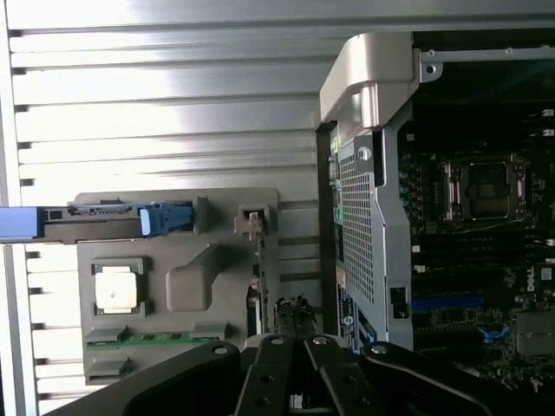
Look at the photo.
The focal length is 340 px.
Straight-line distance, the spot at pixel (x=332, y=223) to the spot at pixel (x=445, y=231), in inches?
4.8
Range to the spot at pixel (x=332, y=223), in inches?
14.3
Say which is nearer to the lens: the spot at pixel (x=120, y=310) or the spot at pixel (x=436, y=56).
spot at pixel (x=436, y=56)
Where along the depth axis is the spot at pixel (x=227, y=178), counting from the camera, in inches?
14.8
Would the spot at pixel (x=445, y=231) be farther from the viewpoint than the spot at pixel (x=483, y=38)?
Yes.
Please report the distance between the lens and the spot at pixel (x=375, y=183). Use inches.
8.9
